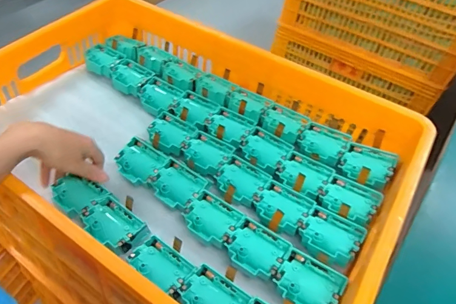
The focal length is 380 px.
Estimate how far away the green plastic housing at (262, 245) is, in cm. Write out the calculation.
Endpoints: (228, 235), (280, 266)
Real span ≈ 8.1 cm
Span in pixels = √((280 − 228)² + (266 − 235)²) = 61 px
Distance = focal length × real span ÷ span in pixels = 380 × 8.1 ÷ 61 = 50.5 cm
